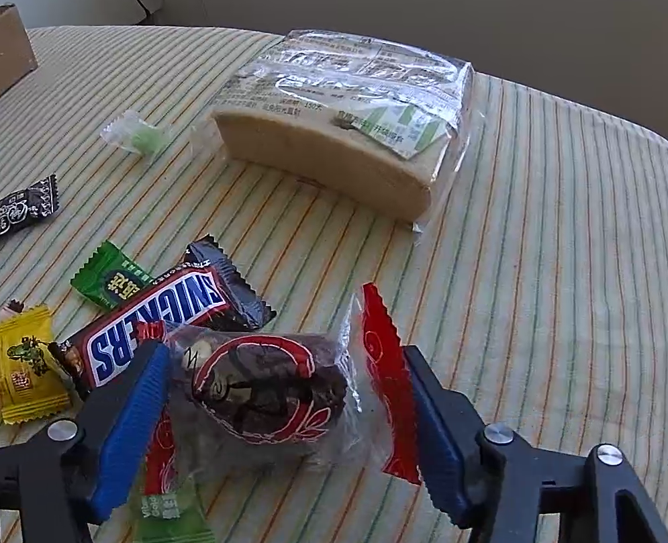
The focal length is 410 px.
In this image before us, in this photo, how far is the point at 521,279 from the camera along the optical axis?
15.9cm

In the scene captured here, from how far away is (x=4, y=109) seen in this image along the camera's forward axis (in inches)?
8.68

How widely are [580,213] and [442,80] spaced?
0.313ft

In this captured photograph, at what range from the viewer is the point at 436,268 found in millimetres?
161

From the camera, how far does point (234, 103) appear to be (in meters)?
0.167

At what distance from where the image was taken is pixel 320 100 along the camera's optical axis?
0.160 meters

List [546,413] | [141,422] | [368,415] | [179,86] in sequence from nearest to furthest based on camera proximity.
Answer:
[141,422]
[368,415]
[546,413]
[179,86]

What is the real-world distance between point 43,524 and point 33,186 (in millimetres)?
187

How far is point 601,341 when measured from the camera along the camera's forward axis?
143mm

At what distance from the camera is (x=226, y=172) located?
18.7 centimetres

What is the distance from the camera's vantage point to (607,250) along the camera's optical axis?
0.169m

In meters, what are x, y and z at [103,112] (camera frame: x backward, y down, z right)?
(-0.213, -0.098, -0.140)

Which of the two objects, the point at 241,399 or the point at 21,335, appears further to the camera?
the point at 21,335

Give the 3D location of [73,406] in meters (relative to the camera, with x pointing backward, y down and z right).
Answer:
(-0.119, 0.049, -0.089)

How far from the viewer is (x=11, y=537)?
88mm

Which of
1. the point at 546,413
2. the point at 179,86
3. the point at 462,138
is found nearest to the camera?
the point at 546,413

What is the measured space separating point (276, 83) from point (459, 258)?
10.8 cm

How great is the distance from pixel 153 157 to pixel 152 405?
0.143 m

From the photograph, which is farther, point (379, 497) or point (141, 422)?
point (379, 497)

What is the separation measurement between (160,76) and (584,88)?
1.866 feet

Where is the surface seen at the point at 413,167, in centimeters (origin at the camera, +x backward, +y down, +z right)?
(-15.0, -3.8, 3.1)

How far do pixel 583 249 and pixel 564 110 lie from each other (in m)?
0.115

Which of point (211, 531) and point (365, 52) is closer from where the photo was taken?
point (211, 531)
